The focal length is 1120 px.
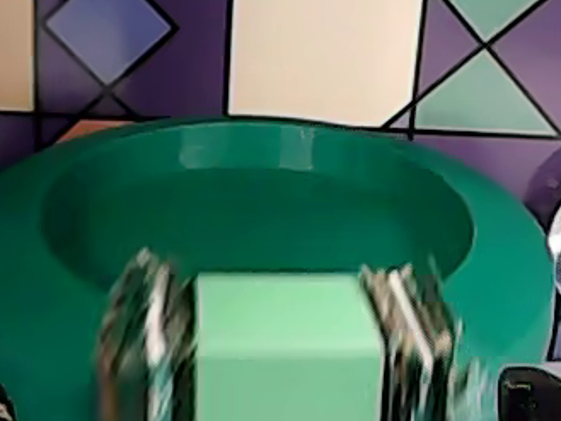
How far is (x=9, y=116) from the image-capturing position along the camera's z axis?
355 mm

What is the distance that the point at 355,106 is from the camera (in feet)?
1.16

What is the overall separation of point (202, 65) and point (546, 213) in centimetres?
12.4

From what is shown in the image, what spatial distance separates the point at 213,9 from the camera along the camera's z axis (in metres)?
0.34

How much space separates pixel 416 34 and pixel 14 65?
124 millimetres

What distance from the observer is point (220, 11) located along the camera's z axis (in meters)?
0.34

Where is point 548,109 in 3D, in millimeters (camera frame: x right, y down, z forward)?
(86, -33, 356)

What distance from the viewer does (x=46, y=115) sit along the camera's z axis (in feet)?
1.16

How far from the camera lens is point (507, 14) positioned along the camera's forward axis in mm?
342

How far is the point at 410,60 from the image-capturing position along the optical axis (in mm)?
348

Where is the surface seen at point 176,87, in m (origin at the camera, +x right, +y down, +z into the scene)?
(-0.032, -0.038, 0.351)

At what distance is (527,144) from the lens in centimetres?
36.0

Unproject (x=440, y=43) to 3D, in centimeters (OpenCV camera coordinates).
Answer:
(5.0, -5.2, 34.6)

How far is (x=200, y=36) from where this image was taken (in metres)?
0.34
